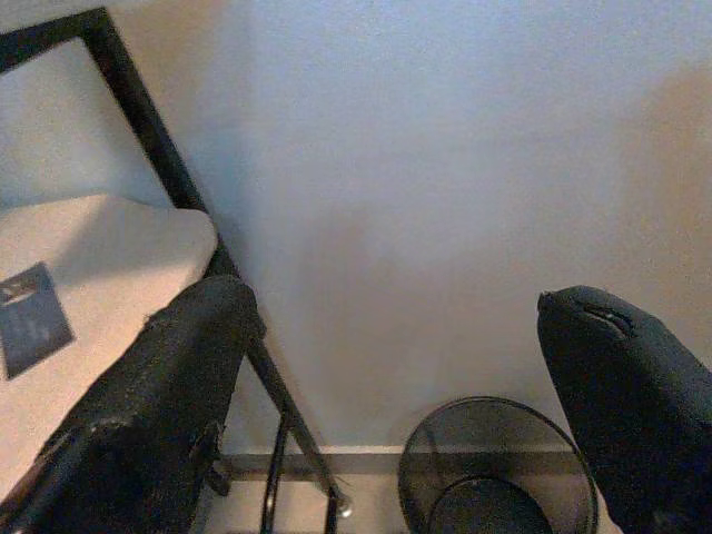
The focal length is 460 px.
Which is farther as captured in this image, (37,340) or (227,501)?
(227,501)

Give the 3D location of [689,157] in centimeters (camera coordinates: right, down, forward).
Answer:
(29.0, -9.6, 39.6)

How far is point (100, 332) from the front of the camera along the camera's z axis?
0.293m

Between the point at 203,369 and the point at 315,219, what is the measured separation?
41.0 centimetres

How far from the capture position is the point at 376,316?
0.582 meters

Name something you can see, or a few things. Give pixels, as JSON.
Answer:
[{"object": "wastebasket", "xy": [495, 468]}]

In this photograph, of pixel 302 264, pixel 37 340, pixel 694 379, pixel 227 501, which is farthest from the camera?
pixel 227 501

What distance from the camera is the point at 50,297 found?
0.328 m

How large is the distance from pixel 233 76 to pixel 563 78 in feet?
0.882

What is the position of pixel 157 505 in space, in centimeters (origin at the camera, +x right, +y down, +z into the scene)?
(-2.9, 3.4, 6.3)

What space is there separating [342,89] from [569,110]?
191 mm

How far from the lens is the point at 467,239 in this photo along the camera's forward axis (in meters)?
0.482

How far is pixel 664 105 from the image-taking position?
366 mm

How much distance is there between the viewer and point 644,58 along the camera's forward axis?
1.129 ft

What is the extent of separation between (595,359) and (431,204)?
0.384 metres

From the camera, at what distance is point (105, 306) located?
1.019ft

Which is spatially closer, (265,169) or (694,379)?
(694,379)

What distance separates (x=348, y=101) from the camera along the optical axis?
386 mm
